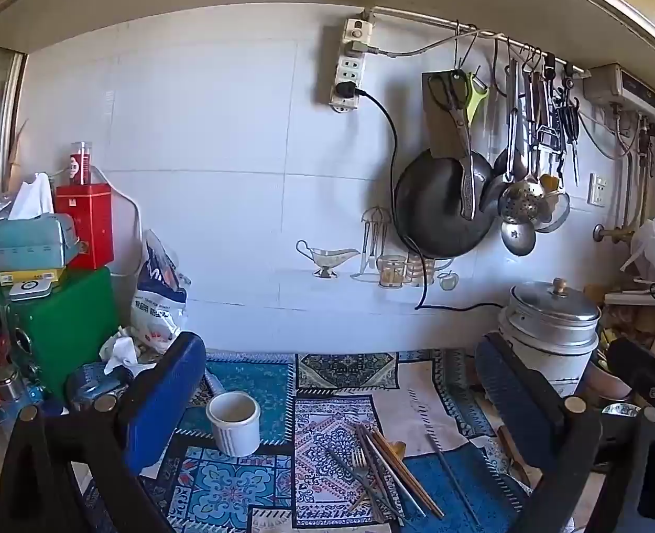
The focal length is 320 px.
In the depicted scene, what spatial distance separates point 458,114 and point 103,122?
79.2cm

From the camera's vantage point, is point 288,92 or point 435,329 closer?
point 288,92

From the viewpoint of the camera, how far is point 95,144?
1.942 feet

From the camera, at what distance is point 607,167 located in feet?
2.061

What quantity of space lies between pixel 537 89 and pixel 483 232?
343 millimetres

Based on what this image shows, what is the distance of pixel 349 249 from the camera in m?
0.685

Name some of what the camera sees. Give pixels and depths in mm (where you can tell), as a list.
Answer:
- white ribbed cup [233,423]
- tissue pack [33,239]
- rice cooker [552,326]: 511 mm
- pan [436,205]: 581 mm
- single metal chopstick [452,478]: 450 mm

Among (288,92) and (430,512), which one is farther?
(288,92)

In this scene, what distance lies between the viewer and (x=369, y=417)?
0.625 m

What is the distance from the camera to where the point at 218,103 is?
0.585 m

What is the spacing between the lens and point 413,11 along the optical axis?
495mm

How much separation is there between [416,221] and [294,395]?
0.455 meters

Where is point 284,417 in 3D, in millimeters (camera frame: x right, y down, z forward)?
(-90, 311, 607)

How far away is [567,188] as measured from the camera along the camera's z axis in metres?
0.574

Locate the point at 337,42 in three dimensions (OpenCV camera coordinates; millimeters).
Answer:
(17, -461, 550)

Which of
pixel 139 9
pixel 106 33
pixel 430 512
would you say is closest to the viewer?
pixel 430 512

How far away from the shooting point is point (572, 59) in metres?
0.467

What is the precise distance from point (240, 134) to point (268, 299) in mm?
364
